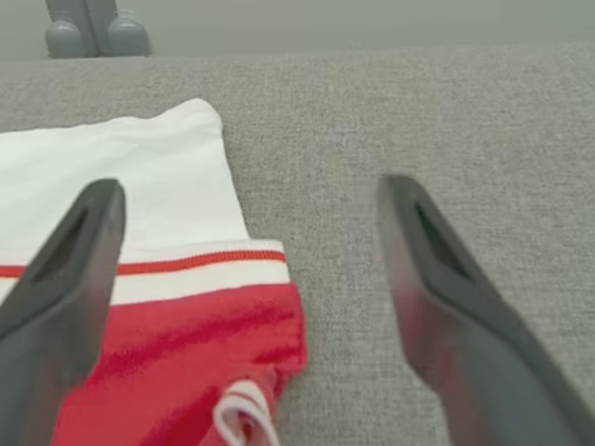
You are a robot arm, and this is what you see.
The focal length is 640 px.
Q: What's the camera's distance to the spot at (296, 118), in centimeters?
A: 25.8cm
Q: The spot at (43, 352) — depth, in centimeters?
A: 7.5cm
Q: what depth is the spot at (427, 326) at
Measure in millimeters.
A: 89mm
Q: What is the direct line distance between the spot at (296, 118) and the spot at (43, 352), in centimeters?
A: 19.4cm
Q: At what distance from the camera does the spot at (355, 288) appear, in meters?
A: 0.192m
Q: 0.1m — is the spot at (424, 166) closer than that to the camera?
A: no
